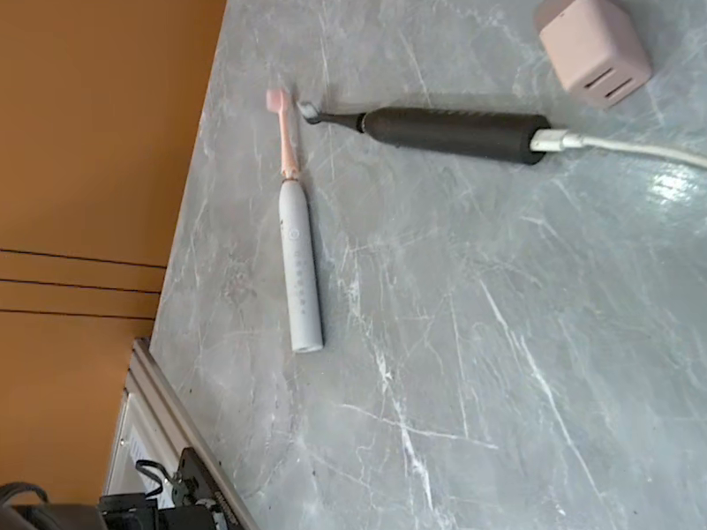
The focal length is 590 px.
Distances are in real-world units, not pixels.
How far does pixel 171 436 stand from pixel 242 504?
0.565ft

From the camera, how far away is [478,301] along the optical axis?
1.212 ft

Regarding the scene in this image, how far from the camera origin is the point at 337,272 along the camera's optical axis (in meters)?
0.470

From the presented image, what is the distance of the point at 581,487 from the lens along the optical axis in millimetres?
312

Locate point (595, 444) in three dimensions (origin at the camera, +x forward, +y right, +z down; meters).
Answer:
(0.309, 0.116, 0.084)

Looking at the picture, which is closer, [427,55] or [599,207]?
[599,207]

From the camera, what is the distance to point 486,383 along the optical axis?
359mm

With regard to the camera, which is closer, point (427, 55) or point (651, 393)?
point (651, 393)

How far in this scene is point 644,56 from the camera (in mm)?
310

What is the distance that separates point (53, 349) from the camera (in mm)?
717

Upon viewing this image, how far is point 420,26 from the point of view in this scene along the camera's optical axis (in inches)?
16.97

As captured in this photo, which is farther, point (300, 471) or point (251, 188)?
point (251, 188)

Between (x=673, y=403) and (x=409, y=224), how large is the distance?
0.189 meters

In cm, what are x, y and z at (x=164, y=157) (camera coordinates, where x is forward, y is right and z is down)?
(71.9, -23.7, -12.3)

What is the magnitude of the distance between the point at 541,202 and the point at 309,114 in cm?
20.9

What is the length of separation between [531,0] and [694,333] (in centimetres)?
19.3

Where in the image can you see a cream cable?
(650, 153)

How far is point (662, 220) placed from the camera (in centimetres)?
30.1
